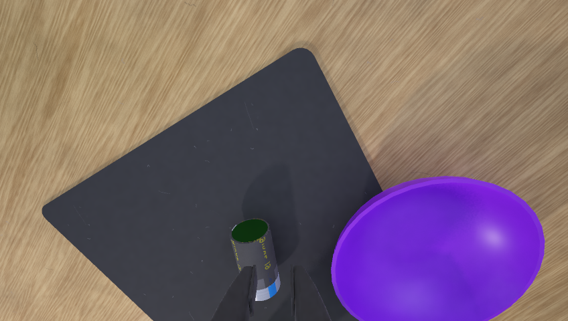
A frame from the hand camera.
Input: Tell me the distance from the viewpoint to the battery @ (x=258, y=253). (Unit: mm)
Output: Maybe 208 millimeters.
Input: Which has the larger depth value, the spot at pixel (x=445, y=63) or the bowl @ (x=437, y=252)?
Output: The bowl @ (x=437, y=252) is more distant.
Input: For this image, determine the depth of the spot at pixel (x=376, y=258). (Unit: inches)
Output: That's 9.4 inches.
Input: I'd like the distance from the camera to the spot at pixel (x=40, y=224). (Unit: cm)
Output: Looks like 24.9 centimeters.
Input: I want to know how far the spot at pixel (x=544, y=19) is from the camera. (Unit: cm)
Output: Depth: 17.0 centimeters.
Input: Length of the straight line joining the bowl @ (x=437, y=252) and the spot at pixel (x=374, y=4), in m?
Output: Looks like 0.206 meters.
